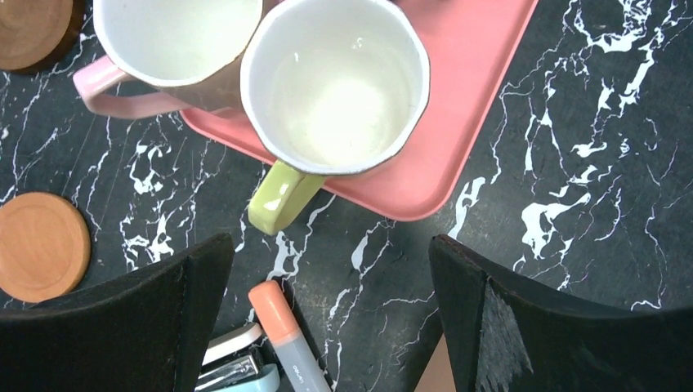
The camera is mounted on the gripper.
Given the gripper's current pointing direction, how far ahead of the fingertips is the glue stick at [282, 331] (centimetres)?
0.9 cm

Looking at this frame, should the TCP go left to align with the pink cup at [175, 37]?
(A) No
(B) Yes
(B) Yes

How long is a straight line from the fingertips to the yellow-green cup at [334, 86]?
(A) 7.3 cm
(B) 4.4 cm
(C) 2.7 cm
(A) 7.3 cm

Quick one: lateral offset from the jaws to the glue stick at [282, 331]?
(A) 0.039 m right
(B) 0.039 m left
(B) 0.039 m left

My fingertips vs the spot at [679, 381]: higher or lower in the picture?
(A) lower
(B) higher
(B) higher

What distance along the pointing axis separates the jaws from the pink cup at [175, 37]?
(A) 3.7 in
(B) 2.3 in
(A) 3.7 in

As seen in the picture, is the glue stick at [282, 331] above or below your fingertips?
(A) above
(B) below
(B) below

